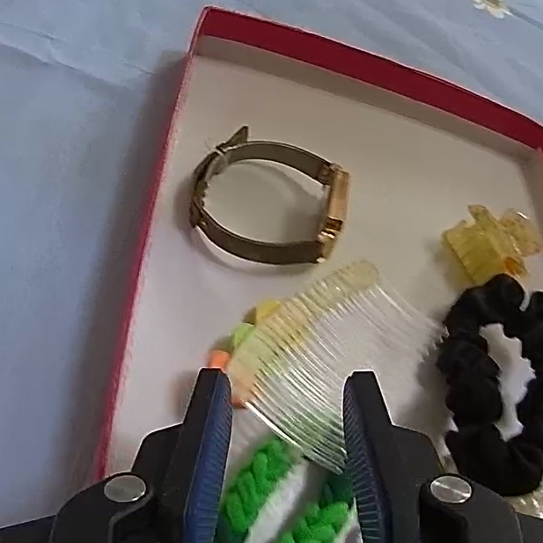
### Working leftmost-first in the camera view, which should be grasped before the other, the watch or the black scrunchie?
the watch

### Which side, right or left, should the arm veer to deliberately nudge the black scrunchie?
right

